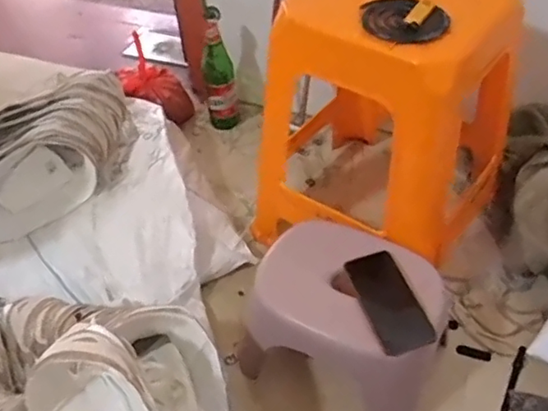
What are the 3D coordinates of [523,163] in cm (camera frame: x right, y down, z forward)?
(48.1, -8.2, 111.6)

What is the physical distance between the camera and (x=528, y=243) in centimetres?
99.6

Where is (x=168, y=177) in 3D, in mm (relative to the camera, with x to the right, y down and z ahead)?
(-203, -53, 1131)

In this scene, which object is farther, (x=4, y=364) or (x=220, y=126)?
(x=220, y=126)

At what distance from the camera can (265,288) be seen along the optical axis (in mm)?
860

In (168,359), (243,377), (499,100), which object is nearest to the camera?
(168,359)

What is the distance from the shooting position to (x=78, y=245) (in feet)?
3.386

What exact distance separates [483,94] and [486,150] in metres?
0.163

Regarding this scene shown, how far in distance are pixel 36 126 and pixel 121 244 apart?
27.7 cm

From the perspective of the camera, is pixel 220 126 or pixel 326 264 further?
pixel 220 126

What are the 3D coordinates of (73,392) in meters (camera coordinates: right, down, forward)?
(-0.254, 0.237, 0.750)

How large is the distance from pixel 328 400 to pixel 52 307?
1.498ft

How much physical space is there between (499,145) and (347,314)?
1.808 ft

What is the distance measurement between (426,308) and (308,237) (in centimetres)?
21.4

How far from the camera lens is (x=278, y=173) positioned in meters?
1.003

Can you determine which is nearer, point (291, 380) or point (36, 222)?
point (291, 380)

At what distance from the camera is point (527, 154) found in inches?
43.98

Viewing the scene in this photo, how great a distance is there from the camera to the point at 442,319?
797 millimetres

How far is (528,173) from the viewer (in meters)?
1.106

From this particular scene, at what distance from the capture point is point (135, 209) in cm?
110.8

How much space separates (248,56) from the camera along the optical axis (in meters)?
1.392

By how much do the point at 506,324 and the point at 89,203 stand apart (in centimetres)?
80.5

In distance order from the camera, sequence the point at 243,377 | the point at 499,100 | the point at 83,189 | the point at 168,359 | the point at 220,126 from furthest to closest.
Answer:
the point at 220,126 > the point at 83,189 > the point at 499,100 > the point at 243,377 > the point at 168,359
